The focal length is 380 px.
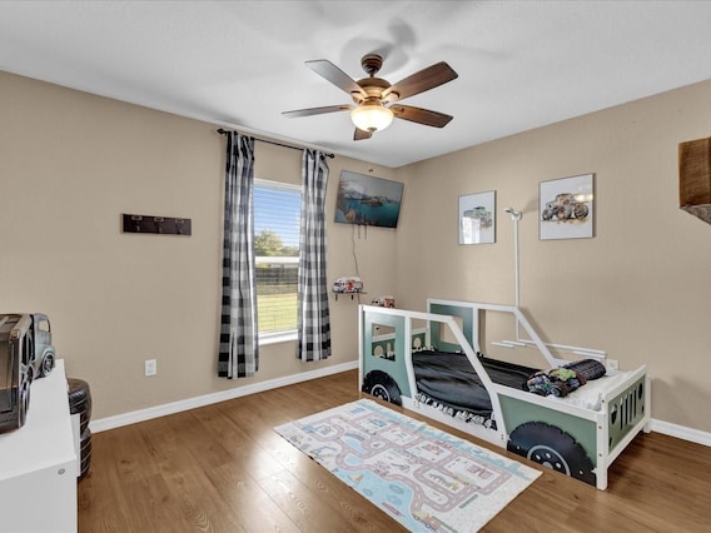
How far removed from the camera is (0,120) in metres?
2.34

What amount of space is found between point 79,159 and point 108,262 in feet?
2.36

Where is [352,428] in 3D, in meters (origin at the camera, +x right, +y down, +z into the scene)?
(-0.02, 1.14, 2.67)

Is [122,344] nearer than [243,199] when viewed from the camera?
Yes

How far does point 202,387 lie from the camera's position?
10.3 ft

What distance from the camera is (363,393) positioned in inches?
133

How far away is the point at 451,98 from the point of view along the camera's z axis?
8.91 feet

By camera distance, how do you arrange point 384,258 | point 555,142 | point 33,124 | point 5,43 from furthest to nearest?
point 384,258 > point 555,142 > point 33,124 > point 5,43

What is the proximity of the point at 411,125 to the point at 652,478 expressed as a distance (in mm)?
2882

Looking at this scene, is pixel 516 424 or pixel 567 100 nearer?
pixel 516 424

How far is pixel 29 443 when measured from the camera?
89 cm

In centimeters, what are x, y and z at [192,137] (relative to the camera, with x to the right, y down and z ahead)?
(-132, -105, 308)

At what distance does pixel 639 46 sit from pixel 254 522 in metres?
3.17

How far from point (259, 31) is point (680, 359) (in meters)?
3.31

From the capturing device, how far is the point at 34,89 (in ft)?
8.03

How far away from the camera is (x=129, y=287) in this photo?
2795mm

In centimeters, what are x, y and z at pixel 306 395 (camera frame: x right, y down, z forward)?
(-44, 114, 335)

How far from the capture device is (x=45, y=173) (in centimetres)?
248

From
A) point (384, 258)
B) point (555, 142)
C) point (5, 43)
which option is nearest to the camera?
point (5, 43)

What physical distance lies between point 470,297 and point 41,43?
3669mm

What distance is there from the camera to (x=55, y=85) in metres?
2.52

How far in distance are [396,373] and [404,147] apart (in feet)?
7.26

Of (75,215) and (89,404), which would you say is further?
(75,215)
